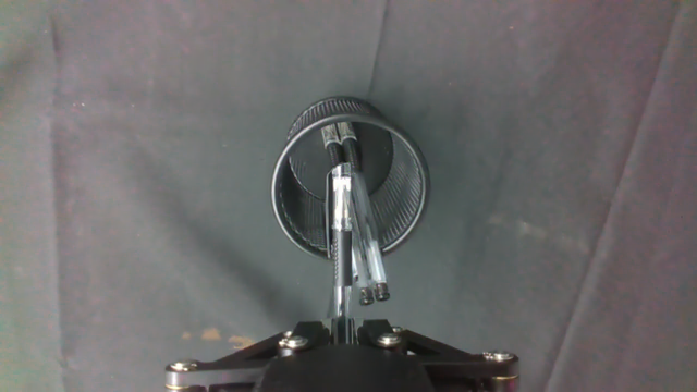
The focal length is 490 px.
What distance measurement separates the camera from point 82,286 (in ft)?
1.247

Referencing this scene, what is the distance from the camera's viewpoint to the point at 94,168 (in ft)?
1.159

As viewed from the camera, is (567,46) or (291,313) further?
(291,313)

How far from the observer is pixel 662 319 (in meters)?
0.432

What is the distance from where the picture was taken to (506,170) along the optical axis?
14.93 inches

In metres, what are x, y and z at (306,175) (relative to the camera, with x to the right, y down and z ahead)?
(-0.033, -0.012, 0.364)

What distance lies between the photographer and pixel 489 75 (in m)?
0.356

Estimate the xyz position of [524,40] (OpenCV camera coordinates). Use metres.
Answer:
(0.123, -0.107, 0.351)

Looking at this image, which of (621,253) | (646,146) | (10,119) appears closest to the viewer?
(10,119)

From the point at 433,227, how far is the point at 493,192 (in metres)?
0.054

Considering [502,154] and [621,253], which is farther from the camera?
[621,253]

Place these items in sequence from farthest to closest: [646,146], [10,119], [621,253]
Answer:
1. [621,253]
2. [646,146]
3. [10,119]

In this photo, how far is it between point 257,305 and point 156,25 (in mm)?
220

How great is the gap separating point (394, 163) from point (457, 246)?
0.093 m

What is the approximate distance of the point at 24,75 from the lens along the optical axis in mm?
330

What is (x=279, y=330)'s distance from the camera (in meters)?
0.405

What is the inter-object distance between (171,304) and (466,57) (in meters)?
0.293

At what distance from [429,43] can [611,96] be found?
0.144m

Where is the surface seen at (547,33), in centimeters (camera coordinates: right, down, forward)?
(13.9, -11.2, 35.1)

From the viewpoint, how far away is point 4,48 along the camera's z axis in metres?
0.324

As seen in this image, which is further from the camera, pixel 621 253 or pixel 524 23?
pixel 621 253

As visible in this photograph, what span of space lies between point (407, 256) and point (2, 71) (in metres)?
0.315

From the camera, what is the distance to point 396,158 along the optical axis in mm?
350
